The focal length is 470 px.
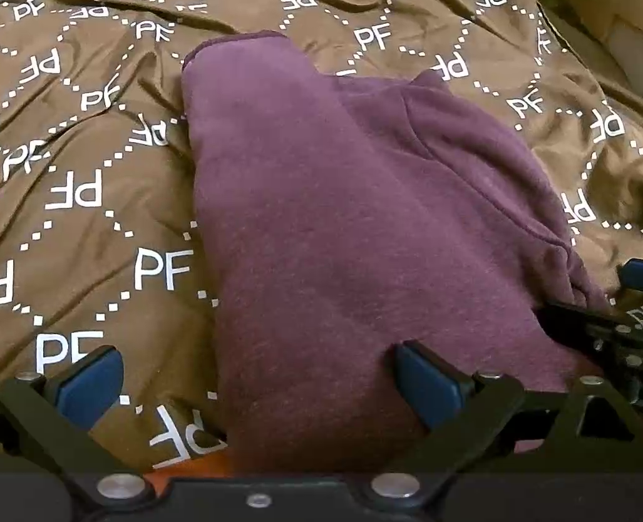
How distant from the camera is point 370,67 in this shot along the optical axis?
0.370 metres

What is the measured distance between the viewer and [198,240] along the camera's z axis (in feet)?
0.857

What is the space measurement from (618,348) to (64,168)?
1.010ft

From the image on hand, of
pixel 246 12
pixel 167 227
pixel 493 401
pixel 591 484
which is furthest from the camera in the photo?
pixel 246 12

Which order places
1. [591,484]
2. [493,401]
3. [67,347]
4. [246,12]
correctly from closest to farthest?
[591,484] < [493,401] < [67,347] < [246,12]

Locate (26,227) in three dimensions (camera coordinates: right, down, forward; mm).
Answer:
(-164, -17, 224)

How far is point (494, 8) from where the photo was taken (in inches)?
15.25

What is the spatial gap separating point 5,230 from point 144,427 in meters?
0.140

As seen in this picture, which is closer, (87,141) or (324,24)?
(87,141)

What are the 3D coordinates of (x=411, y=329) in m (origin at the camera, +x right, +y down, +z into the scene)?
(0.033, 0.025, 0.167)

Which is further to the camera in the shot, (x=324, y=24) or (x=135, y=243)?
(x=324, y=24)

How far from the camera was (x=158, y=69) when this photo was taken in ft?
0.980

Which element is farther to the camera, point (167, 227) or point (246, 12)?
point (246, 12)

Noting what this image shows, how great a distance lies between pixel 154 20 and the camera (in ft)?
1.067

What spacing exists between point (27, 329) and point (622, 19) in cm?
66.4

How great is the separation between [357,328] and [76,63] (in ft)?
0.952

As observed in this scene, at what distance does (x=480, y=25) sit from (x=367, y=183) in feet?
0.942

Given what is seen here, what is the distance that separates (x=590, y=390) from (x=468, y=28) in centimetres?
38.0

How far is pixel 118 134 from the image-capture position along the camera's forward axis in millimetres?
283

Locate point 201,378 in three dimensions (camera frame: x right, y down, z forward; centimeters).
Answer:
(-5.3, 5.4, 20.2)

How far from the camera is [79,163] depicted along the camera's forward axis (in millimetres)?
258

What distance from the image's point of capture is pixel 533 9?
37.4cm

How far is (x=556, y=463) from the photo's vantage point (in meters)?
0.064
